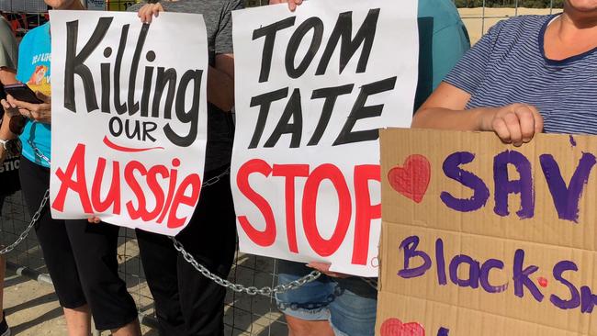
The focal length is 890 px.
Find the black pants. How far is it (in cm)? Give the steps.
Location: (79, 257)
Endpoints: (22, 160), (123, 325)
Size in the image = sqrt((123 - 22)^2 + (325 - 160)^2) = 193 px
Physical size: about 67.1 cm
Depth = focal length * physical size / size in the image = 890 * 67.1 / 193 = 309.4 cm
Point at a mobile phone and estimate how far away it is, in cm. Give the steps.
Location: (22, 93)
Endpoints: (5, 85), (42, 102)
Size in the image = sqrt((42 - 5)^2 + (102 - 85)^2) = 41 px
Physical size: about 13.6 cm
Depth = focal length * physical size / size in the image = 890 * 13.6 / 41 = 295.2 cm
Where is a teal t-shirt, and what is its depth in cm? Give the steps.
Location: (37, 82)
Endpoints: (35, 28), (37, 162)
Size in the image = sqrt((37 - 35)^2 + (162 - 28)^2) = 134 px
Physical size: about 46.5 cm
Depth = focal length * physical size / size in the image = 890 * 46.5 / 134 = 308.8 cm
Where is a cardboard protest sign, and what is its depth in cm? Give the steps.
Location: (128, 118)
Endpoints: (126, 14), (129, 227)
Size in the image = sqrt((129 - 126)^2 + (227 - 14)^2) = 213 px
Physical size: about 66.7 cm
Depth = focal length * physical size / size in the image = 890 * 66.7 / 213 = 278.7 cm
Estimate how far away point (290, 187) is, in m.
2.463
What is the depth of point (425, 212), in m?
2.086
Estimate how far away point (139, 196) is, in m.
2.807
